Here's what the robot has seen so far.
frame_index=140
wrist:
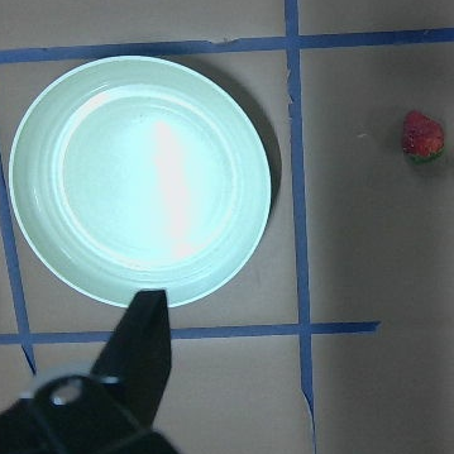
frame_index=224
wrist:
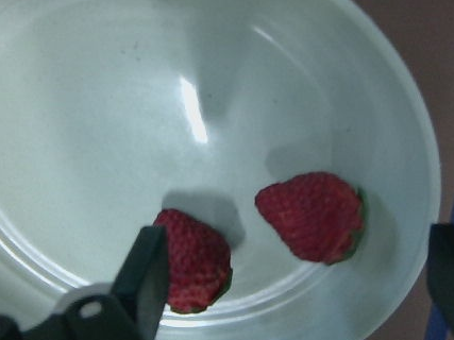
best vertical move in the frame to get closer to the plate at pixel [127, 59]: up
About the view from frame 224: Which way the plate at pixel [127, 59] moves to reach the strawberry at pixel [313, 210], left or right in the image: right.
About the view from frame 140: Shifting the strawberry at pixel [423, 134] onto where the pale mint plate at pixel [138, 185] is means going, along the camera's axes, 21.6 centimeters left, 3.8 centimeters down and 3.1 centimeters forward.
